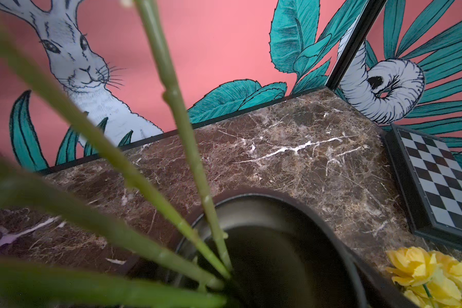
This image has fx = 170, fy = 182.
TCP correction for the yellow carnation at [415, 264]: Right 21.5 centimetres and down 12.8 centimetres
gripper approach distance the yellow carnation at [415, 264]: 6.9 centimetres
